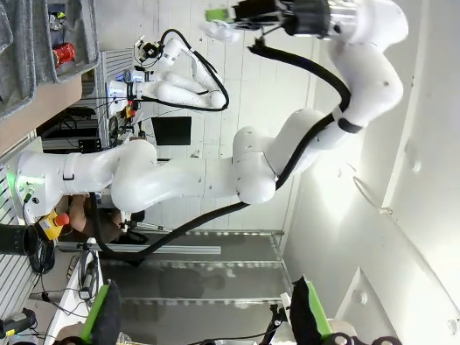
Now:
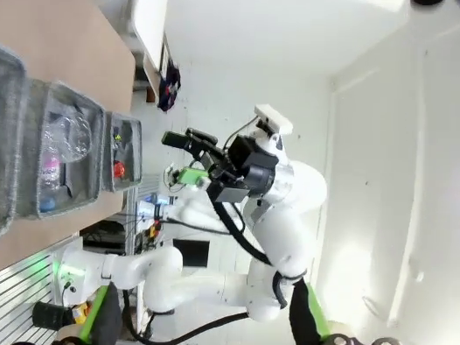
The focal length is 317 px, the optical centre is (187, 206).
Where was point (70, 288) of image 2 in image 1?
[32, 200]
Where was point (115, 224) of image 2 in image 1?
[86, 109]
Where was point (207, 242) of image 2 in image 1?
[189, 118]
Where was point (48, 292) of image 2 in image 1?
[8, 210]
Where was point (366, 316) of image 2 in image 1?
[358, 199]
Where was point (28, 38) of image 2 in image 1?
out of view
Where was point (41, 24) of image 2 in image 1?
out of view
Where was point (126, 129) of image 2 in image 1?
[74, 4]
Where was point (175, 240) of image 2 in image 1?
[154, 118]
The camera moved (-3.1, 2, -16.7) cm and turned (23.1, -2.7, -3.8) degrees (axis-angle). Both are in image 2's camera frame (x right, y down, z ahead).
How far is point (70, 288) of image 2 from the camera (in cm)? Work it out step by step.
Same point in image 1: (32, 200)
Lens distortion: too large to triangulate
Estimated depth: about 98.2 cm
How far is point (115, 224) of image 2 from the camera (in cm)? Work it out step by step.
Same point in image 1: (86, 109)
Lens distortion: too large to triangulate
Estimated depth: about 250.1 cm
